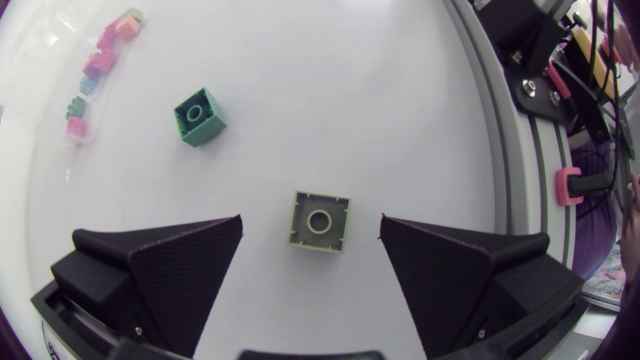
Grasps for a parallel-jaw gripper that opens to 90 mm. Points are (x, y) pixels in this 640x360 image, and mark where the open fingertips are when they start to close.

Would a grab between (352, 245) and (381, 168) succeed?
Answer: No

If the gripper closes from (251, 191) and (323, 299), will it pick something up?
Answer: No

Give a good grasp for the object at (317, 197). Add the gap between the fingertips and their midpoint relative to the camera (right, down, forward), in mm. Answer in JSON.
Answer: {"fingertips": [[278, 216], [364, 227]], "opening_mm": 54, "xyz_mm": [6, 36, 135]}

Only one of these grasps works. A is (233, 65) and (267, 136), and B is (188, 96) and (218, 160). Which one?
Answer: B

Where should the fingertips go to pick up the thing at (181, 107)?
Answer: [[178, 140], [233, 102]]

